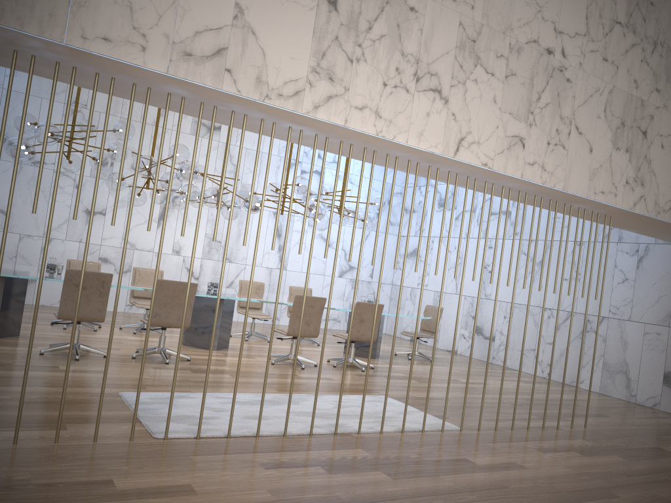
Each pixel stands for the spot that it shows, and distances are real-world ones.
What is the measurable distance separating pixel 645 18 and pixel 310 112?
4.45 meters

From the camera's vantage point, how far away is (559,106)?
18.9 feet

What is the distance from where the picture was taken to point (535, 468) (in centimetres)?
476

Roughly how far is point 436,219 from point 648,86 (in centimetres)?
729

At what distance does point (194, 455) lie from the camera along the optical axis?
3.94 m

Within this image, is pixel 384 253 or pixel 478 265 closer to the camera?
pixel 384 253

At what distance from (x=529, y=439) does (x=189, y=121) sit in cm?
911

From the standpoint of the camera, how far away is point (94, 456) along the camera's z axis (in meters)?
3.67

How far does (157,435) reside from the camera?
13.8ft

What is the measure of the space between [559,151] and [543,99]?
543 millimetres

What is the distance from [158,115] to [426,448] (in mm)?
5844

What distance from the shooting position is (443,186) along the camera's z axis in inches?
534

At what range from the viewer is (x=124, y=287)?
7.04 meters

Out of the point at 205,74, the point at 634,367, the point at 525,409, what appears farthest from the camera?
the point at 634,367

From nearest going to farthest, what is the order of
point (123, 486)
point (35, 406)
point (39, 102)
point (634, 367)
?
point (123, 486) → point (35, 406) → point (634, 367) → point (39, 102)

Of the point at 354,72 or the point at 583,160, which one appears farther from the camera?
the point at 583,160

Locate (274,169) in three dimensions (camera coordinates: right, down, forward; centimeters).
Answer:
(-135, -182, 1294)

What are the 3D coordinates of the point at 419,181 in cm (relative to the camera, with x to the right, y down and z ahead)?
(208, -172, 1435)

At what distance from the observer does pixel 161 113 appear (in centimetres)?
1163

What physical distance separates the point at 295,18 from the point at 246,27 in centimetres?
40

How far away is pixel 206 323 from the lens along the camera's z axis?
27.5 ft

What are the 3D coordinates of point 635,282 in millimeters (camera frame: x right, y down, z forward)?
(4777, 496, 9259)

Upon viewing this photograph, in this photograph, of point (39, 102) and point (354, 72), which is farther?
point (39, 102)
